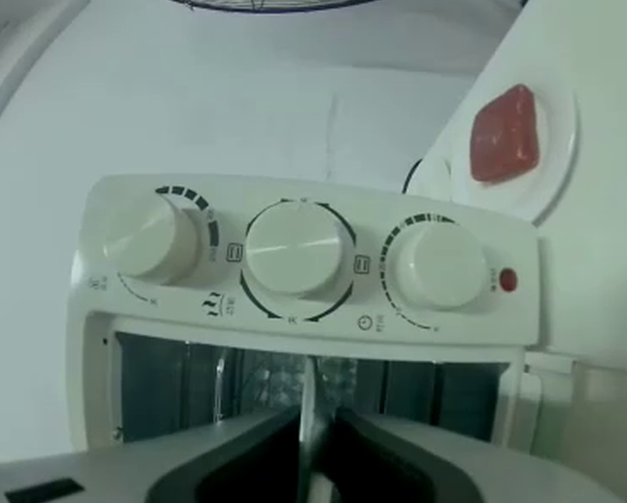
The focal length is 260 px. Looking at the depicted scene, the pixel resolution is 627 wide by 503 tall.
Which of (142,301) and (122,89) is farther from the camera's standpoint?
(122,89)

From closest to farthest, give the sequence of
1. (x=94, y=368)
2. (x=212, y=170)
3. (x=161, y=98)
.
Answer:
(x=94, y=368) < (x=212, y=170) < (x=161, y=98)

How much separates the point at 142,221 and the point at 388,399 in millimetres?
302

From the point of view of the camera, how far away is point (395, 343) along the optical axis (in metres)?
0.105

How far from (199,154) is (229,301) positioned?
438mm

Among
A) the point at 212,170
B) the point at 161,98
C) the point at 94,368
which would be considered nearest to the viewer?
the point at 94,368

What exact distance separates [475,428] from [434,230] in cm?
13.3

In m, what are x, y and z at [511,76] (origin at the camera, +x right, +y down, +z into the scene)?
(0.159, -0.151, 0.163)

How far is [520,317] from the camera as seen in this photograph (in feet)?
0.351

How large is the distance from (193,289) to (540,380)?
0.173 m

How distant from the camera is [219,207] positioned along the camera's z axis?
114 millimetres

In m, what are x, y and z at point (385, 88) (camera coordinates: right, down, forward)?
(0.148, -0.353, 0.505)

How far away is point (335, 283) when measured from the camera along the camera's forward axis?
106 mm

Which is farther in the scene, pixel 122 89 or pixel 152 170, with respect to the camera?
pixel 122 89

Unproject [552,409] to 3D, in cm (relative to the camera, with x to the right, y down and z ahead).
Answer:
(11.8, 7.4, 8.2)

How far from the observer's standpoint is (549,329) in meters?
0.117

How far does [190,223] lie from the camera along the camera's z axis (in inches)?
4.25

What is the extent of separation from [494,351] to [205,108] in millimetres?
598

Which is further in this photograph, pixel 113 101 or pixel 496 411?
pixel 113 101

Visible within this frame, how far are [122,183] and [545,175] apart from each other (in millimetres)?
245

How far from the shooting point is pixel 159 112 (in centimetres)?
48.8

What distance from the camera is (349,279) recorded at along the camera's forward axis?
10.7 cm

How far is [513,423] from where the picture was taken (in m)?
0.098
